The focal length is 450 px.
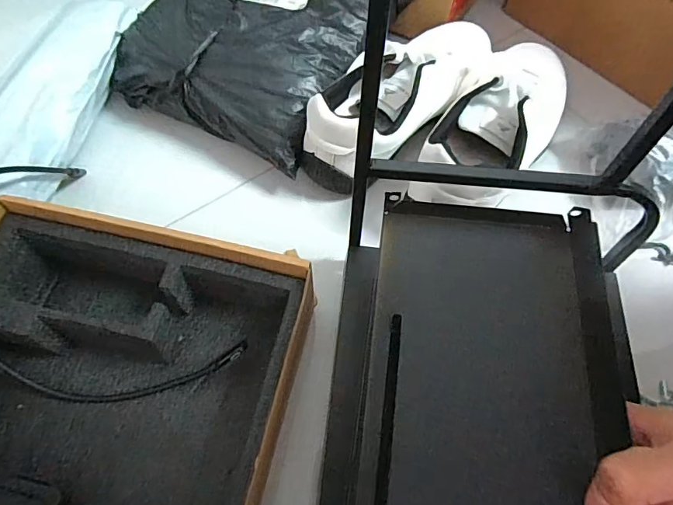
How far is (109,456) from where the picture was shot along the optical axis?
33.2 cm

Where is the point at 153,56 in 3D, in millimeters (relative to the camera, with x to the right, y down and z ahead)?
(-185, -197, 456)

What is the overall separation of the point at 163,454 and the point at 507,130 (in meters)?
0.41

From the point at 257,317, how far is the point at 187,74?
24.8 cm

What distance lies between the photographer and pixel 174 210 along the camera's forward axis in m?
0.47

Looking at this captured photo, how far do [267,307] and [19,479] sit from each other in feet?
0.70

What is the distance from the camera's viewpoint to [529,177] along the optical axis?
298 mm

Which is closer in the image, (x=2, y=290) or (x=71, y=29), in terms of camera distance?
(x=2, y=290)

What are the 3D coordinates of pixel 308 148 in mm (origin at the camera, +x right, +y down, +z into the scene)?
(-26, -98, 427)

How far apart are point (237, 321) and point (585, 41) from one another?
0.51 meters

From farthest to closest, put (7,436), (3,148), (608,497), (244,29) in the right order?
(244,29) → (3,148) → (7,436) → (608,497)

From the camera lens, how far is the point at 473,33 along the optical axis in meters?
0.50

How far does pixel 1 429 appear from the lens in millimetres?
343

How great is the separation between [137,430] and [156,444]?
0.02 m

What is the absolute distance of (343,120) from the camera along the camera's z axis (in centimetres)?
38.6

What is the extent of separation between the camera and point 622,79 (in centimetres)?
52.3

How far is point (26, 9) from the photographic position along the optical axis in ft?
2.13

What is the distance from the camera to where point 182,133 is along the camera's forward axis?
1.603 feet

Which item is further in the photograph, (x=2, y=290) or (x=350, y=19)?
(x=350, y=19)

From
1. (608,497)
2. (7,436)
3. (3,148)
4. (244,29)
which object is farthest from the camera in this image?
(244,29)

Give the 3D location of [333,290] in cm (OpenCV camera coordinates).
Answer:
(-0.3, 3.5, 41.1)

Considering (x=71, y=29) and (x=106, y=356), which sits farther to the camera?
(x=71, y=29)

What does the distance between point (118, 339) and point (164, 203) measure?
162 millimetres
